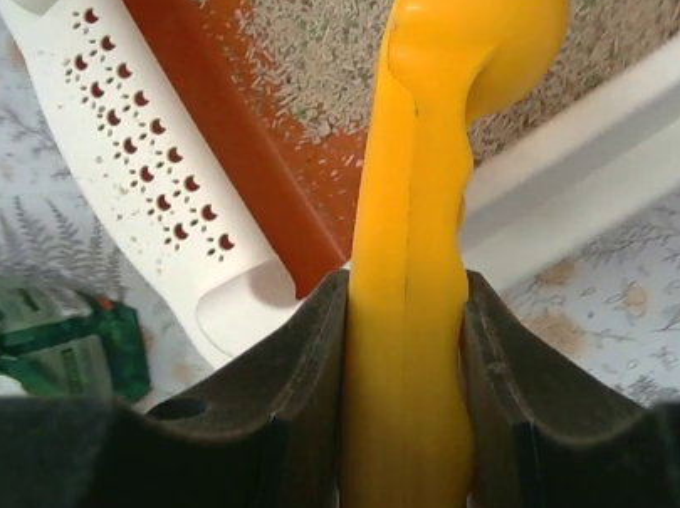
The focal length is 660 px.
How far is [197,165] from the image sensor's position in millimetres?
313

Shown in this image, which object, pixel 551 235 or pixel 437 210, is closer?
pixel 437 210

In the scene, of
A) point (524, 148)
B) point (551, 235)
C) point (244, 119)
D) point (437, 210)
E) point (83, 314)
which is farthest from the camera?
point (83, 314)

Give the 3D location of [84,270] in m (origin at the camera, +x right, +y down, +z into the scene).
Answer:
(-0.179, 0.011, 0.491)

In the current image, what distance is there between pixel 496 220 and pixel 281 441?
17.9cm

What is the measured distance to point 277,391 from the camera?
0.279 feet

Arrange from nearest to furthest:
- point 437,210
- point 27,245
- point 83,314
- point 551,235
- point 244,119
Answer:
point 437,210
point 551,235
point 244,119
point 83,314
point 27,245

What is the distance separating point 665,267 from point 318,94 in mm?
214

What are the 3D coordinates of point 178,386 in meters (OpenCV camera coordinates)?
(-0.108, 0.089, 0.472)

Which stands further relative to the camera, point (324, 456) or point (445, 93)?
point (445, 93)

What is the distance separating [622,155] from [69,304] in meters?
0.36

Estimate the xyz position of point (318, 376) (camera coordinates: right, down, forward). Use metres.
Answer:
(-0.003, 0.016, 0.089)

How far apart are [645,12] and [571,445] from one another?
320 mm

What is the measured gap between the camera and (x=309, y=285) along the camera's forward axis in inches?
13.48

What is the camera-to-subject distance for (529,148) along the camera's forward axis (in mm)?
187

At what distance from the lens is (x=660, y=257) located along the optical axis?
32.9cm

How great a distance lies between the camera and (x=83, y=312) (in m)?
0.45

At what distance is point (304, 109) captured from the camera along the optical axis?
15.26 inches

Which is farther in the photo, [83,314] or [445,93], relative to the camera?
[83,314]

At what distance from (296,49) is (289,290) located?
0.16m

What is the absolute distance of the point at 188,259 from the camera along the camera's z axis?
31.4cm

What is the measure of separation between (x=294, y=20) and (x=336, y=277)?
0.27 meters

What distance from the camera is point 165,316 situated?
0.47 m
